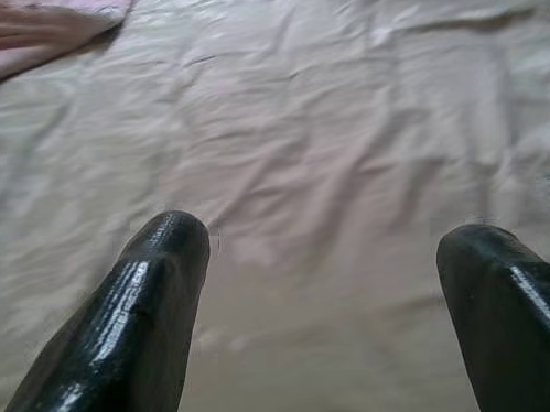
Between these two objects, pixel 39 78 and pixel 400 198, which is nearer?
pixel 400 198

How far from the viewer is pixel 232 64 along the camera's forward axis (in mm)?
622

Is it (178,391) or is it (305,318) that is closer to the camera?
(178,391)

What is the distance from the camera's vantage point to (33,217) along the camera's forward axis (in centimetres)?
42.3

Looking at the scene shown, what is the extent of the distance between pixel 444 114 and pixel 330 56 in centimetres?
19.9

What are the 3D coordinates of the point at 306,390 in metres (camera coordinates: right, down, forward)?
(0.020, 0.116, 0.275)

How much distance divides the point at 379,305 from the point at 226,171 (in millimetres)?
211

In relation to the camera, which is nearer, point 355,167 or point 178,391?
point 178,391

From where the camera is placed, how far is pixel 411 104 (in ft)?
1.642

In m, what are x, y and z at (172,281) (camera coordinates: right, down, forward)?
(-0.017, 0.013, 0.075)

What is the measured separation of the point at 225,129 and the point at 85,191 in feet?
0.528

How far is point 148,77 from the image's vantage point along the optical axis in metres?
0.616

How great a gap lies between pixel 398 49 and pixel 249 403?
508 millimetres

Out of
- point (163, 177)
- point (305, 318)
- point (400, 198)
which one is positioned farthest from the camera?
point (163, 177)

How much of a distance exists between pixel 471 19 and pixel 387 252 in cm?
47.7

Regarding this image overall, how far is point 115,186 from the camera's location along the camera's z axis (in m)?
0.447

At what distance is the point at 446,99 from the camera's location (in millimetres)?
500

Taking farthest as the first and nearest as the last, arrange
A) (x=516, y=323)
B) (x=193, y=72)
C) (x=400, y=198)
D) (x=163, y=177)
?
(x=193, y=72), (x=163, y=177), (x=400, y=198), (x=516, y=323)

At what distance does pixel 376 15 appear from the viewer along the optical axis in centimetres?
69.0

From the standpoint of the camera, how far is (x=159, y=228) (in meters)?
0.092

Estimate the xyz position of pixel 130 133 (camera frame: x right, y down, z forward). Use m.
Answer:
(-0.166, -0.083, 0.516)

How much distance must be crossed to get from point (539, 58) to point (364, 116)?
256mm

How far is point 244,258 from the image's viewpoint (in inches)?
14.11
